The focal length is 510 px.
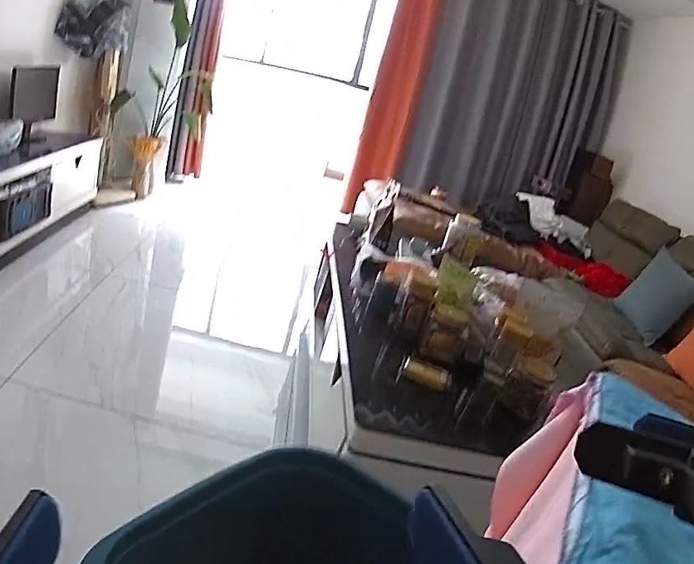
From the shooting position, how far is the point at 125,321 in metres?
1.627

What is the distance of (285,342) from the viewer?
1835mm

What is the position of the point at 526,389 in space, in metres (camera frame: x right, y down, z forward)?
(0.390, 0.211, 1.022)

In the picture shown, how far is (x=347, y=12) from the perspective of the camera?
3491 mm

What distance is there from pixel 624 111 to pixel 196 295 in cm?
339.4

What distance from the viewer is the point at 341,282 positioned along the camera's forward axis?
1433 mm

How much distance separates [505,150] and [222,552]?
3809 mm

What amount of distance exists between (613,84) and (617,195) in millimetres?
954

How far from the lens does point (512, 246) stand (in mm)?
2598

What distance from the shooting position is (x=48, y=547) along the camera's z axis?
82mm

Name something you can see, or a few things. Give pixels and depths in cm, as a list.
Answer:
- teal bin (312, 484): 28.6 cm

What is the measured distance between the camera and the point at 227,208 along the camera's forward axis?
3.232 meters

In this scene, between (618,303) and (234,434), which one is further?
(618,303)

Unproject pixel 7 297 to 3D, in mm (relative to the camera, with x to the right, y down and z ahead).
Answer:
(-1174, 24, 1500)

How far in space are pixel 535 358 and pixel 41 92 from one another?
8.062 ft

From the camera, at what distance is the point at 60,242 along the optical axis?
6.806ft

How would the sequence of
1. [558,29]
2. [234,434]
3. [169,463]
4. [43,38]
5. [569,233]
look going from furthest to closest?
[558,29] > [569,233] > [43,38] > [234,434] > [169,463]

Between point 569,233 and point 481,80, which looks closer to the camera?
point 569,233
